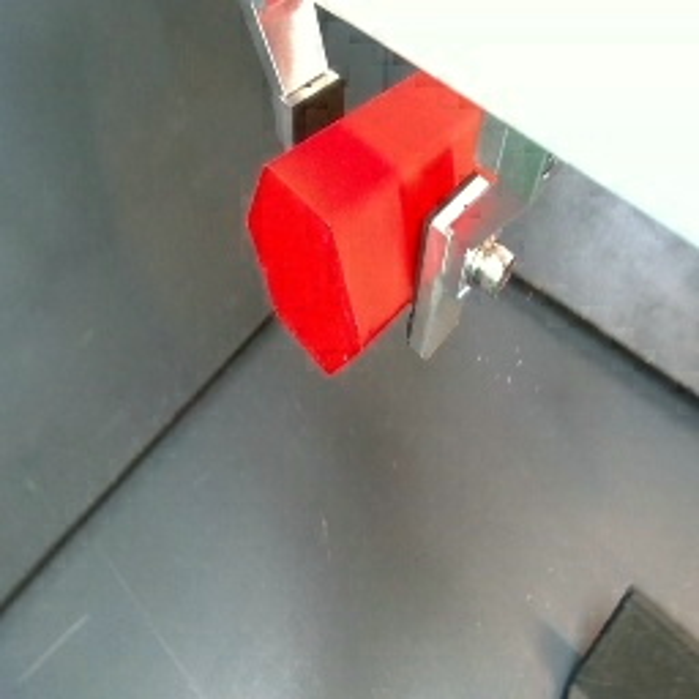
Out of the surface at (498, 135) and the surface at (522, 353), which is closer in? The surface at (498, 135)
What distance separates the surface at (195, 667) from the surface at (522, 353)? Around 0.218 m
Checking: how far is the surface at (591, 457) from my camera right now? Around 0.233 m
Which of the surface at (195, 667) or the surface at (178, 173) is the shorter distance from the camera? The surface at (195, 667)
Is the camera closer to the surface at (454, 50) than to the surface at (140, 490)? Yep
